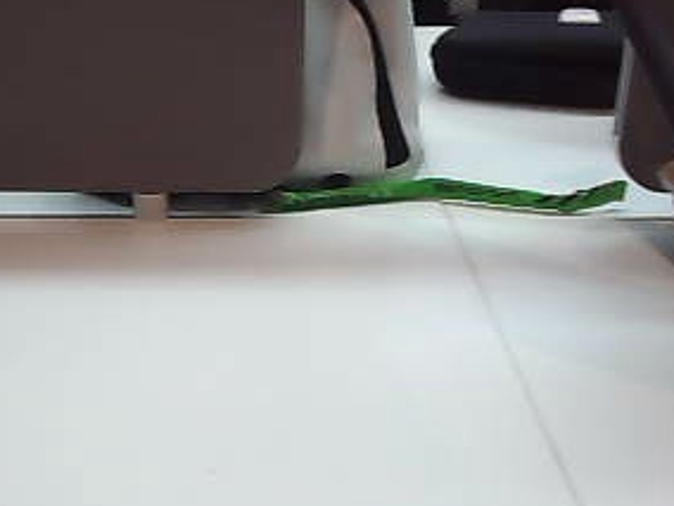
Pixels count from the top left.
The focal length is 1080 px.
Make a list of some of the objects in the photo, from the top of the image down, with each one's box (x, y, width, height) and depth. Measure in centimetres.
1. black pouch: [432, 12, 192, 97], 98.8 cm
2. green ribbon: [266, 178, 361, 36], 74.7 cm

